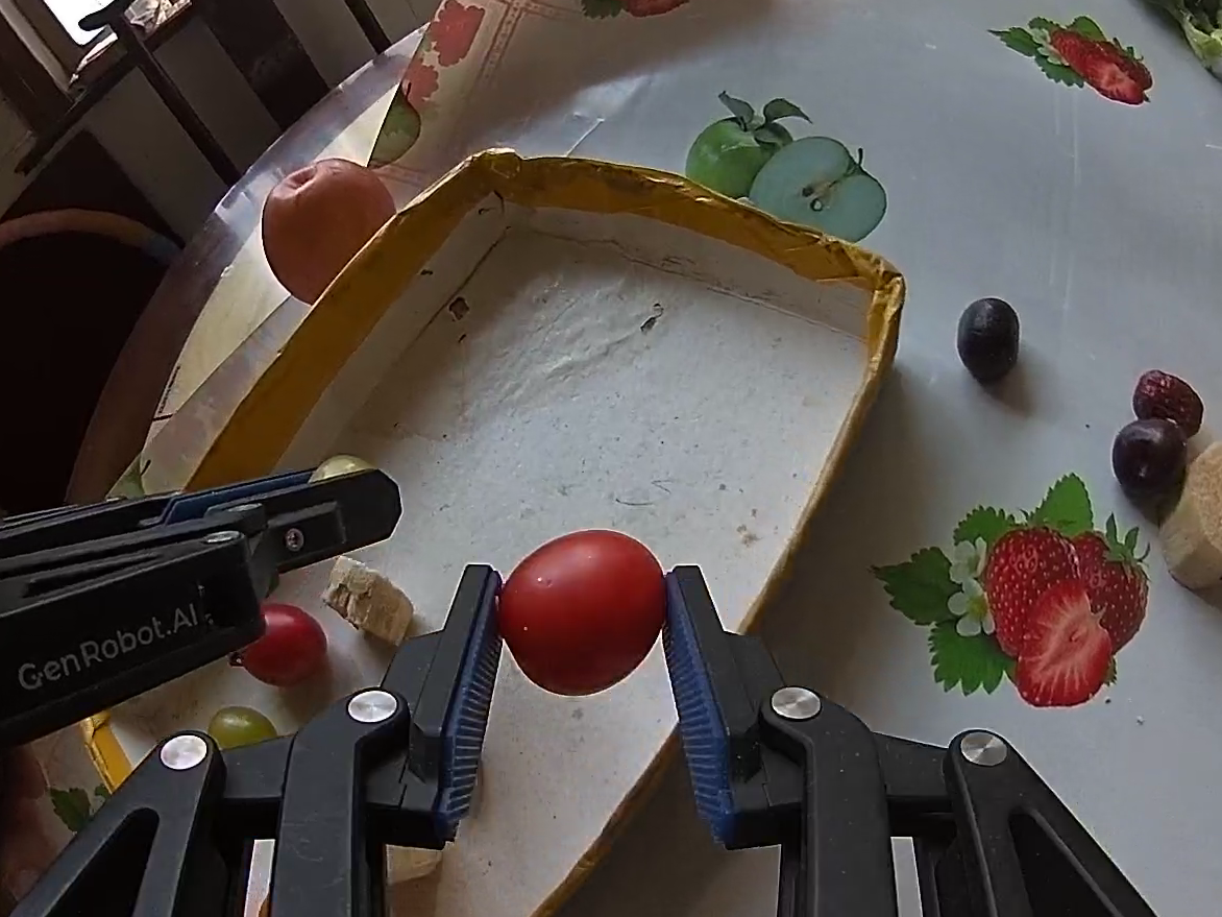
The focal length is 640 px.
Q: Pulled directly away from the camera, would the dark grape at pixel (x=986, y=337) lead the way ahead of the red cherry tomato at pixel (x=583, y=611)?
A: yes
Q: If a tool must reach the red cherry tomato at pixel (x=583, y=611) from the side facing the pale corn chunk, is that right or left, from the camera's view?
A: left
Q: Suppose the planner flips the frame vertically. Which side, left or right, holds the pale corn chunk?
A: left
Q: Would the lens need a shorter focus distance for the red cherry tomato at pixel (x=583, y=611) than for the pale corn chunk?
A: yes
Q: Is the horizontal gap from the dark grape at pixel (x=986, y=337) to the left edge bigger than half the image width?
A: yes
Q: If a sheet were pulled sideways across the picture so it covered the dark grape at pixel (x=986, y=337) before the red cherry tomato at pixel (x=583, y=611), which side would it come from, left or right?
A: right
